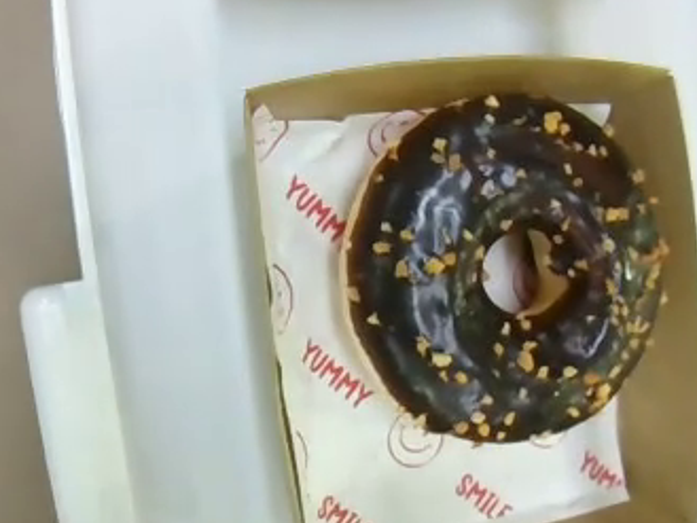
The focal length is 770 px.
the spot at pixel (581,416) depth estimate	19.9 cm
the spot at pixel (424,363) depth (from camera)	18.6 cm
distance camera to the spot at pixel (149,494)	18.5 cm
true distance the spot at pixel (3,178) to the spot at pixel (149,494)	9.1 cm
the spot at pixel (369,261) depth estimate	18.5 cm
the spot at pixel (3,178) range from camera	18.6 cm
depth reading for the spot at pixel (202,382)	19.3 cm
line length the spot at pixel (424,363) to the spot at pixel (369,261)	2.8 cm
